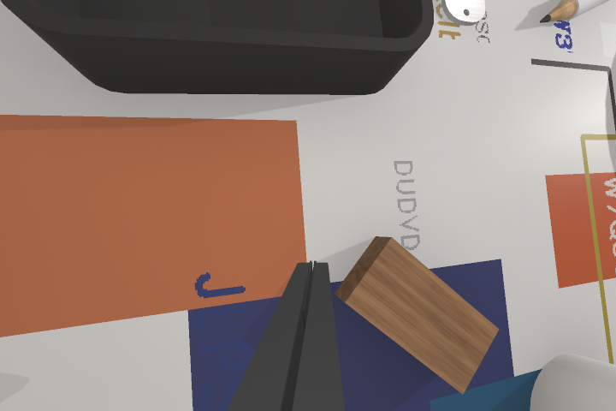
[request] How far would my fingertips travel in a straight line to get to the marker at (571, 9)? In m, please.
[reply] About 0.228 metres
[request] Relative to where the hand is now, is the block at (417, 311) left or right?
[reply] Right
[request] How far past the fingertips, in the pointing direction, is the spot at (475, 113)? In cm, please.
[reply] About 10.2 centimetres
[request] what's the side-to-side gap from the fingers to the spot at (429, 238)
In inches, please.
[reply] Right: 2.2 inches
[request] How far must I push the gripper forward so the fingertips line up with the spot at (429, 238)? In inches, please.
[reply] About 2.2 inches
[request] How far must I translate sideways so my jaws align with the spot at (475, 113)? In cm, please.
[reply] Right: 8.7 centimetres
